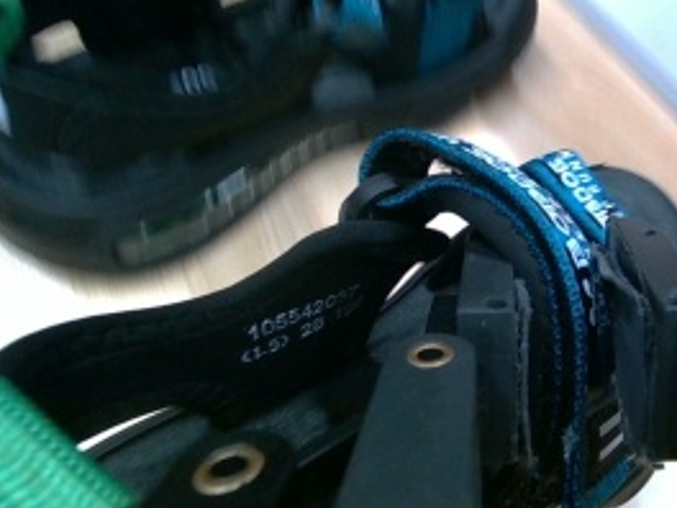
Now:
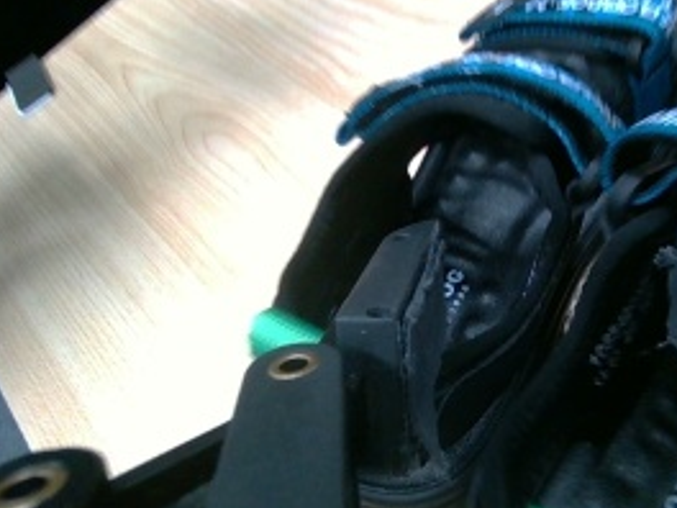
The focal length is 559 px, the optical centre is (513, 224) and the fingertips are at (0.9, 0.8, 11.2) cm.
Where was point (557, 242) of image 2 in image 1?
[288, 65]
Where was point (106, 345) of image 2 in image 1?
out of view
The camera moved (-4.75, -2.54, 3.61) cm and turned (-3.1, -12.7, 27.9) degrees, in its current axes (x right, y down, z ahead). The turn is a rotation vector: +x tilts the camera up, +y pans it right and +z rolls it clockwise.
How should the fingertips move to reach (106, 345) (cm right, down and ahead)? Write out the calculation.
Match in image 1: out of view, so can't triangulate
Depth: about 21.9 cm
Right of the camera: about -16.1 cm
Down from the camera: about 4.8 cm
Offset = (right, down, depth) - fingertips = (-16.1, 4.8, 21.9) - (0.9, 0.8, 11.2) = (-17.0, 4.0, 10.7) cm
If I closed now, would that point be between the fingertips? no
